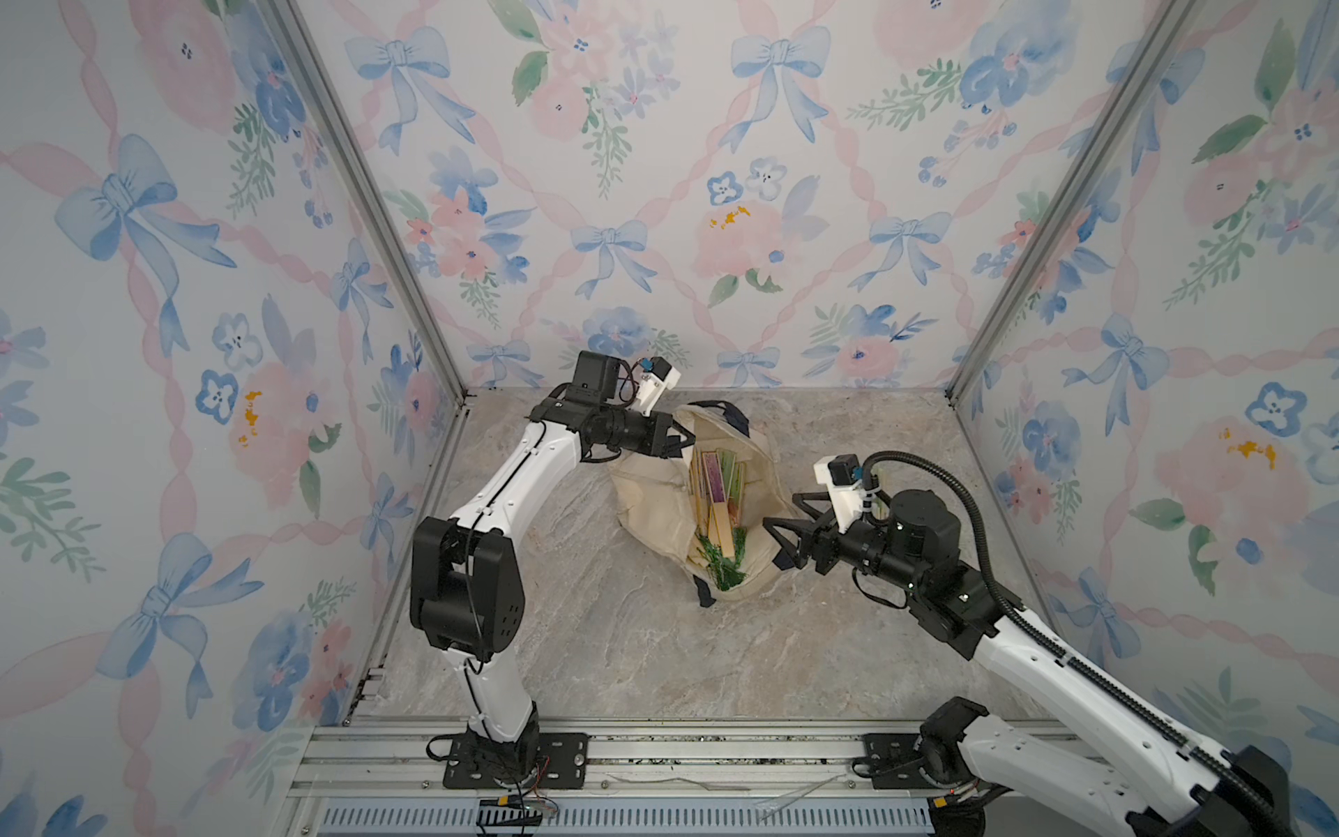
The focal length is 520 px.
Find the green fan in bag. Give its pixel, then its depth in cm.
(727, 571), 92.2 cm
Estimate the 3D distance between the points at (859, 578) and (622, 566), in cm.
43.3
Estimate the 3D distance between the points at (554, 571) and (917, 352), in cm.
92.3
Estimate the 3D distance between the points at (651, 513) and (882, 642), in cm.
44.6
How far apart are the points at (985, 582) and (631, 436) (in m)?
0.464
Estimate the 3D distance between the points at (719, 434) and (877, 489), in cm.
28.4
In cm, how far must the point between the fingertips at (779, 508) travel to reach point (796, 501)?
3.8
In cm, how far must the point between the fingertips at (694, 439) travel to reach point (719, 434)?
4.1
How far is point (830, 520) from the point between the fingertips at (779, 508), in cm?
9.3
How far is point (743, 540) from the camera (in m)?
0.949
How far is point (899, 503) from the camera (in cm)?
57.5
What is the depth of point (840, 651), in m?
0.863
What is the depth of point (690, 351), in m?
1.195
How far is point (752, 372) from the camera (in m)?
1.242
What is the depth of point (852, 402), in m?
1.220
